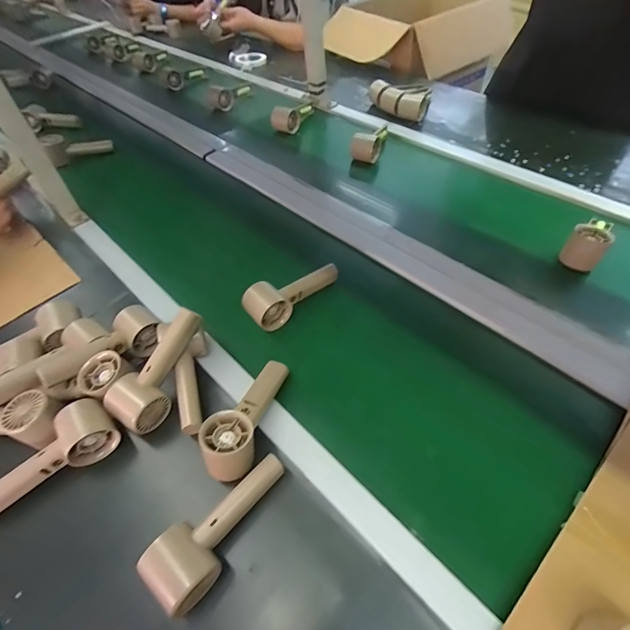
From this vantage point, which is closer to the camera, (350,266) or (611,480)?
(611,480)

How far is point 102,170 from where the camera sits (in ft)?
3.156

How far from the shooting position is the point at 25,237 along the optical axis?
0.734 m

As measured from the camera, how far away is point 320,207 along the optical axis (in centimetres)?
81.9

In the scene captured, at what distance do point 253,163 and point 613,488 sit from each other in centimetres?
95.1

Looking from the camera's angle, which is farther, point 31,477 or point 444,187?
point 444,187

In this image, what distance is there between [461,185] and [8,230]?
1076mm

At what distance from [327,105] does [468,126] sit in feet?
1.292

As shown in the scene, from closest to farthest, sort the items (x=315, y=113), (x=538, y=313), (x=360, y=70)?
(x=538, y=313) → (x=315, y=113) → (x=360, y=70)

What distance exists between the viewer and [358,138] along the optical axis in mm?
851

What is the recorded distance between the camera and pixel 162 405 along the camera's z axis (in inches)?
18.35

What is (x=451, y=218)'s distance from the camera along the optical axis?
3.722 feet

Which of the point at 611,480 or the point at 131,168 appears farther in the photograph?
the point at 131,168

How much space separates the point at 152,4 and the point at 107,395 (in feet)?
7.346

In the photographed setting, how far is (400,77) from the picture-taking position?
1.361m

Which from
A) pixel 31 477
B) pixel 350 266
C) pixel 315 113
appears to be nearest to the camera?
pixel 31 477

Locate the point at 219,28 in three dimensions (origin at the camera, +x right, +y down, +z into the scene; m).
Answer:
(-0.365, -1.092, 1.424)

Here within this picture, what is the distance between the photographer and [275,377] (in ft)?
1.635

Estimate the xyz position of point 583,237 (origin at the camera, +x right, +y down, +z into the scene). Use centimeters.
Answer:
(42.8, -12.3, 59.7)

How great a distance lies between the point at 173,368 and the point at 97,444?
0.123m

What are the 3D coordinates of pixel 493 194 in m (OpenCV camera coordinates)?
(0.506, -0.343, 1.062)

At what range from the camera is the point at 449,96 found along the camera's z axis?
1120 millimetres

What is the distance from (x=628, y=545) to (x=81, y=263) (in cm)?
87.5
